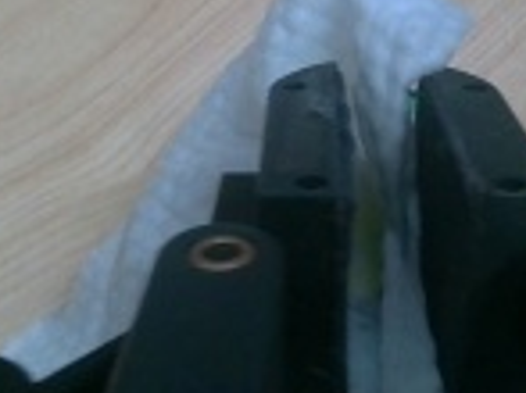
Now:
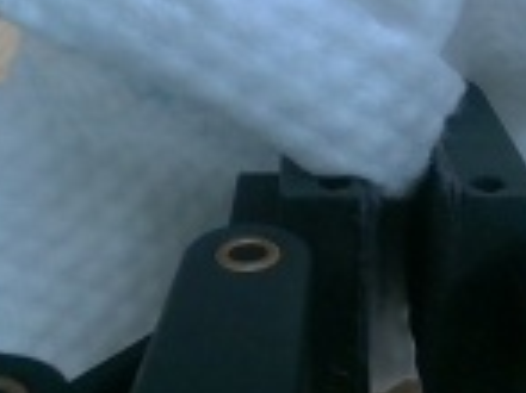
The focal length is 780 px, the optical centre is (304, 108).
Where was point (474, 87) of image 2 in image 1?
moved
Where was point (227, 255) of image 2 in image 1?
on the gripper
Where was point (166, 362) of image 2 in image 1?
on the gripper
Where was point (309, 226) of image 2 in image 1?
on the gripper
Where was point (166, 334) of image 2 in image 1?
on the gripper
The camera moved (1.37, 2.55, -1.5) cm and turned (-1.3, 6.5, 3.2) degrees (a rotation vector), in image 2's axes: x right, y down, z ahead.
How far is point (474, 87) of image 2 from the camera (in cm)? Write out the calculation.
In image 1: it moved, so can't triangulate
Depth by eye ≈ 9.8 cm
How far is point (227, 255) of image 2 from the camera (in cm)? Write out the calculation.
In image 1: it moves with the camera, so can't triangulate
Depth by eye ≈ 7.2 cm
